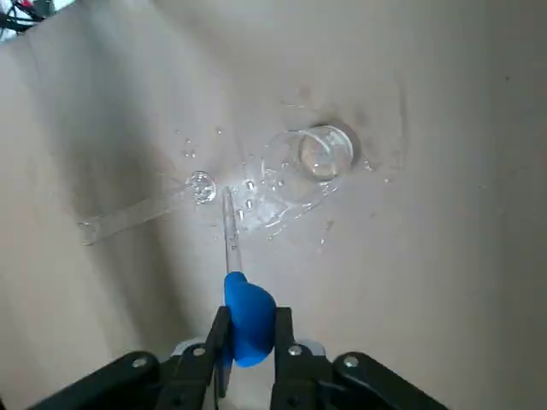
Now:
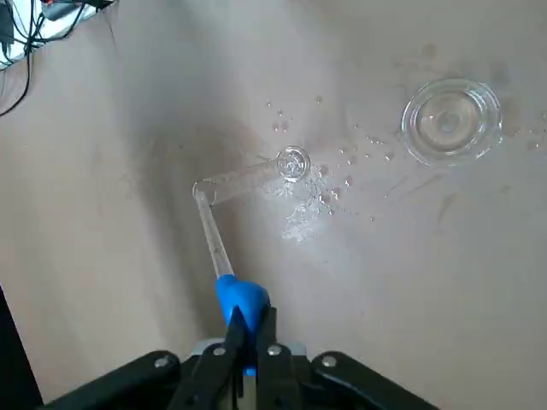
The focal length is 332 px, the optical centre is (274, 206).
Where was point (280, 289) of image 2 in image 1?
[201, 298]
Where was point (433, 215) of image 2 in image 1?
[320, 236]
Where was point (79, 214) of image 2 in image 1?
[19, 227]
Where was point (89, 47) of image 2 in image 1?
[12, 68]
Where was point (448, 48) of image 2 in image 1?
[320, 90]
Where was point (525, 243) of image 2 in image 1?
[392, 261]
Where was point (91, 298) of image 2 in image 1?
[37, 306]
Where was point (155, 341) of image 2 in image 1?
[98, 346]
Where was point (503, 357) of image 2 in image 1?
[383, 357]
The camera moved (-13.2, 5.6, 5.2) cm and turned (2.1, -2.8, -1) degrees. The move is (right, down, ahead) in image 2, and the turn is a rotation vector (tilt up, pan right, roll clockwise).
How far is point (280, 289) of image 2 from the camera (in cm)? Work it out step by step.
Match in image 1: (201, 298)
Lens distortion: small
With the camera's turn undone = (201, 298) rotated by (-2.1, 2.8, 1) degrees = (215, 309)
Disparity in x = 215 - 280 = -65 px
Pixels from centre = 215 - 274 = -59 px
Depth = (focal length * move right - pixels from centre * move ahead) / disparity = (332 * (-13.2) - (-59) * 5.2) / (-65) = (-4382.4 - (-306.8)) / (-65) = -4075.6 / (-65) = 62.7 cm
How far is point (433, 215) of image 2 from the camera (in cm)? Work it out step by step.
Match in image 1: (320, 236)
Lens distortion: small
With the camera's turn undone = (320, 236) rotated by (-2.1, 2.8, 1) degrees = (336, 250)
Disparity in x = 336 - 433 = -97 px
Pixels from centre = 336 - 274 = 62 px
Depth = (focal length * move right - pixels from centre * move ahead) / disparity = (332 * (-13.2) - 62 * 5.2) / (-97) = (-4382.4 - 322.4) / (-97) = -4704.8 / (-97) = 48.5 cm
